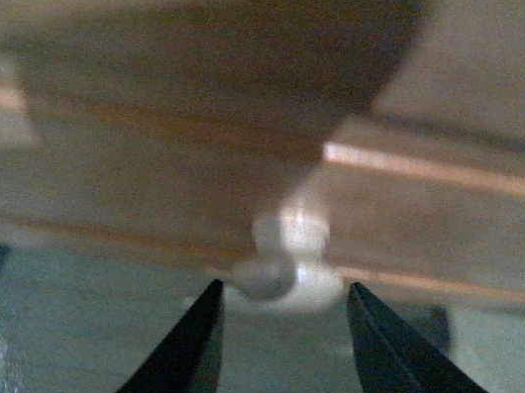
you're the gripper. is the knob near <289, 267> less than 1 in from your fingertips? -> Yep
